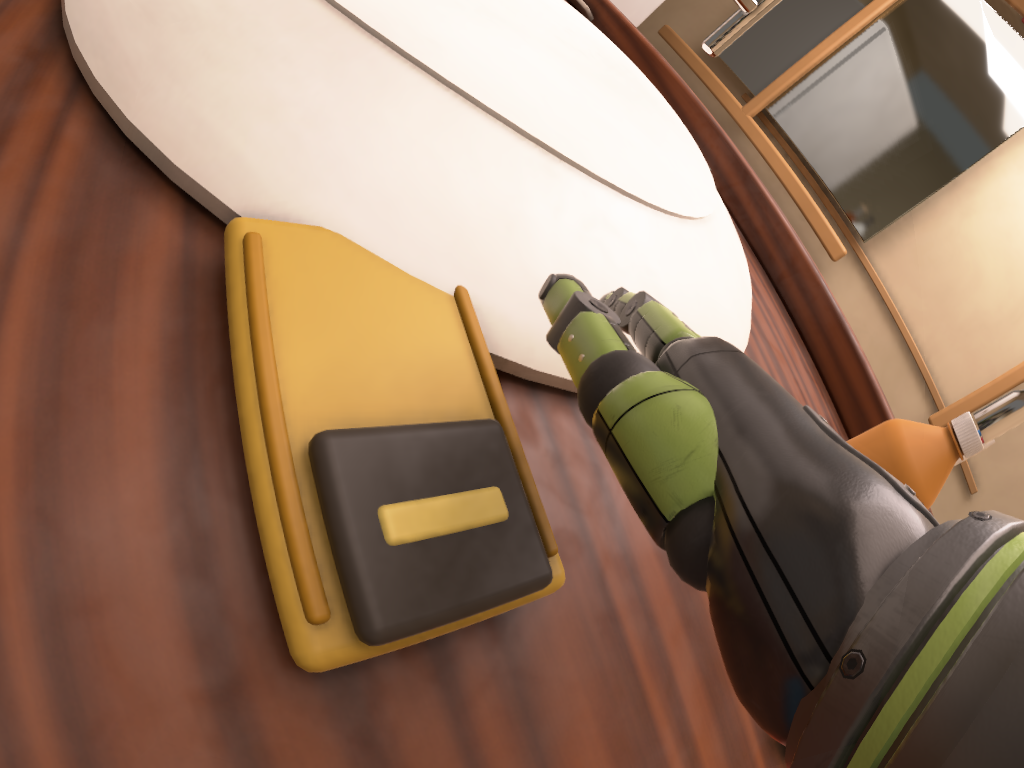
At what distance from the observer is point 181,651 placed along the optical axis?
0.423 feet

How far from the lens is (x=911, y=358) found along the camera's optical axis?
1503 mm

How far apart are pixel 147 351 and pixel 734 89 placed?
2486 mm

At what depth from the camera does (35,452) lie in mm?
124

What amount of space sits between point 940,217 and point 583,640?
2.022m

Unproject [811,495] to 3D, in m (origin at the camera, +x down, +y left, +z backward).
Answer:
(0.017, -0.047, -0.072)

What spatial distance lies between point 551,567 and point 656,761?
0.436ft

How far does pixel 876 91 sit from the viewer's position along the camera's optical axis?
55.83 inches

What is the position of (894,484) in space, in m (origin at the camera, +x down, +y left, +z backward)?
(0.017, -0.063, -0.070)

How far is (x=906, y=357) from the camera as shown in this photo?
1518mm

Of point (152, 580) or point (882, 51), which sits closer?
point (152, 580)

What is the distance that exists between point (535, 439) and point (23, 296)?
249mm

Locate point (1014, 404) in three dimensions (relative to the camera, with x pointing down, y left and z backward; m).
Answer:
(0.014, -0.337, -0.238)

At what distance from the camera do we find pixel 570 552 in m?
0.251

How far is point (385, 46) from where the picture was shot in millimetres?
255

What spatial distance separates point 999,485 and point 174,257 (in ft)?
7.037

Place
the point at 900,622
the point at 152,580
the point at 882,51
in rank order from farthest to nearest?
the point at 882,51
the point at 152,580
the point at 900,622

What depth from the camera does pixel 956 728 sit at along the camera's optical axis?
3.3 cm

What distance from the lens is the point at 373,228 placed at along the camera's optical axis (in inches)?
8.95

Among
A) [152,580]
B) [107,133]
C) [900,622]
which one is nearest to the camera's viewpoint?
[900,622]

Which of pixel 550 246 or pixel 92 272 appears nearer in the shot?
pixel 92 272

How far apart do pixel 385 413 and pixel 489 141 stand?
177 mm

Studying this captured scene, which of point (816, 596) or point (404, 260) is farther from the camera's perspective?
point (404, 260)
